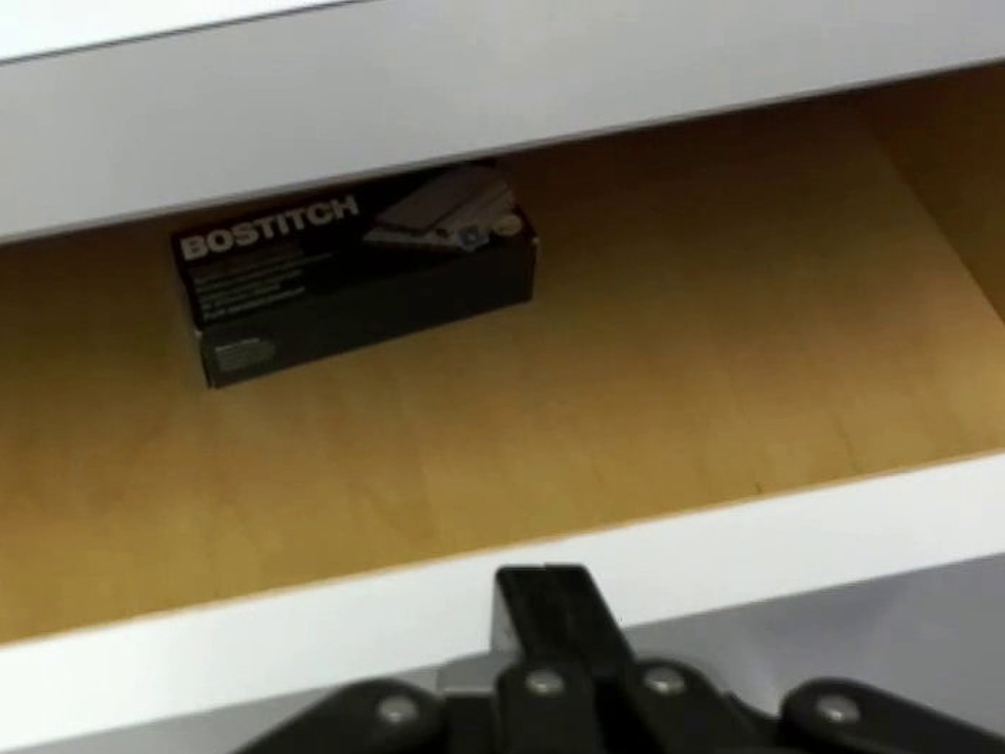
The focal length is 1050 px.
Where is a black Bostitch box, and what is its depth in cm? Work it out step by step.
Pixel: (354, 273)
Endpoints: (188, 311), (526, 216)
Apparent size = √((526 - 188)² + (311 - 216)²) = 351 px
Actual size ≈ 11.1 cm
Distance from the camera = focal length × actual size / apparent size = 1050 × 11.1 / 351 = 33.2 cm
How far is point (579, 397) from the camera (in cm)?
32.3
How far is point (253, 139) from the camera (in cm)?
22.4
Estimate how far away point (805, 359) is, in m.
0.33
